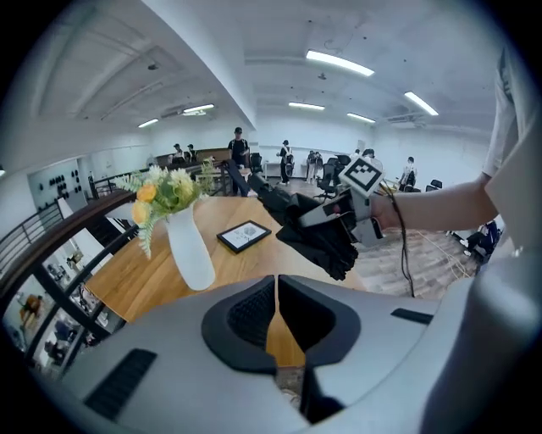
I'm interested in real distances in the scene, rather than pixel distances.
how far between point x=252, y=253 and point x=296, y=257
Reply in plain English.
Roughly 16.9 centimeters.
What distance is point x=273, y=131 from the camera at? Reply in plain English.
Looks like 474.2 centimeters.
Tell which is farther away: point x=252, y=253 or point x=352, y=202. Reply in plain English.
Point x=252, y=253.
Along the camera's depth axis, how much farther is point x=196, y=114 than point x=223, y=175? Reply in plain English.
Around 131.1 centimeters, I think.
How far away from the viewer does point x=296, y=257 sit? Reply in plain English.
Close to 46.8 centimeters.
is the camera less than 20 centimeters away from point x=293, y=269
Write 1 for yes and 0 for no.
0
